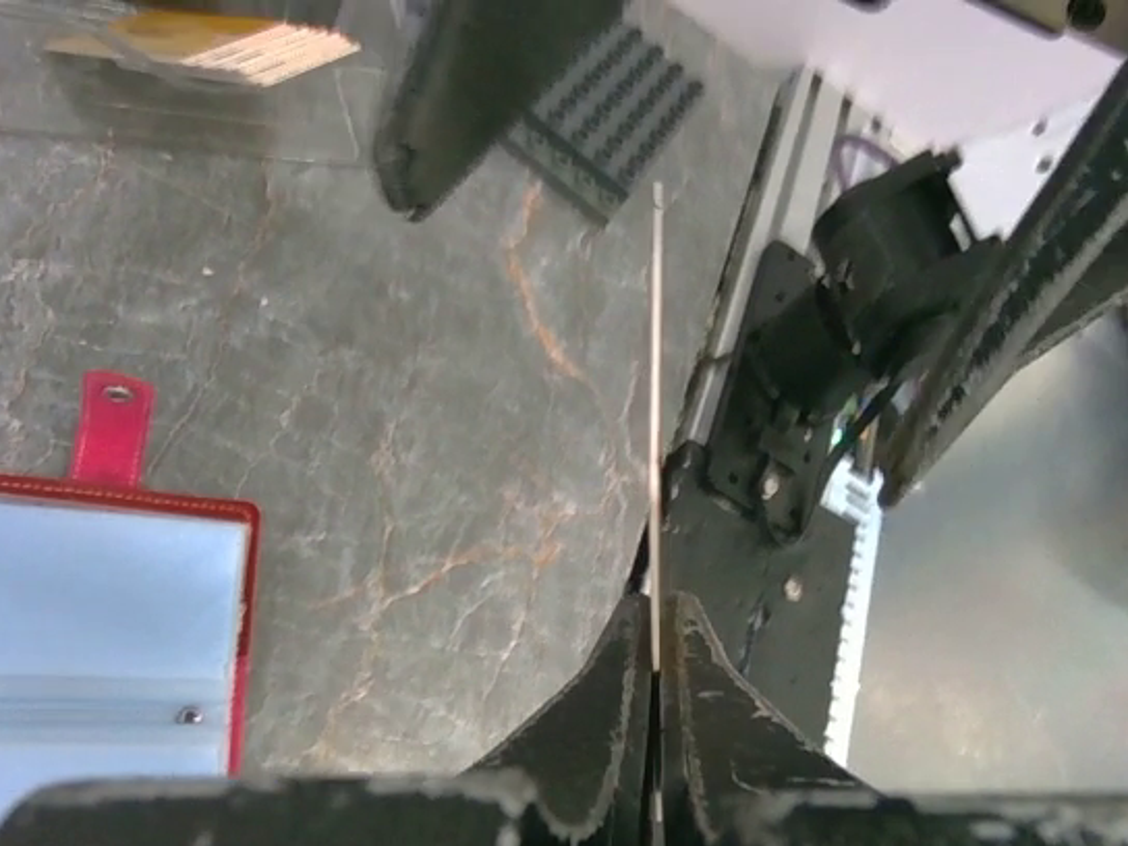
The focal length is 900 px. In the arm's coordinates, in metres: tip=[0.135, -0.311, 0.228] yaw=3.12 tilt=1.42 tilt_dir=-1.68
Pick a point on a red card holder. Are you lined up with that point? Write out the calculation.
Red card holder: pixel (102, 486)
Where the gripper would land if lowered vertically: (360, 819)
Offset right in the image ≈ -0.106 m
Offset up in the image ≈ 0.100 m
Image right, in the arm's axes = (cos(yaw), sin(yaw)) = (cos(3.12), sin(3.12)) = (-1.000, 0.022)
Image up, in the arm's axes = (-sin(yaw), cos(yaw)) = (-0.022, -1.000)
Move = offset right × image right + offset up × image up = -0.106 × (-1.000, 0.022) + 0.100 × (-0.022, -1.000) = (0.104, -0.102) m
Goal = tip + move = (0.135, -0.311) + (0.104, -0.102) = (0.239, -0.413) m
Length of the move = √(0.104² + (-0.102)²) = 0.146 m
Lined up (within 0.02 m)? 0.146 ≥ 0.02, so no
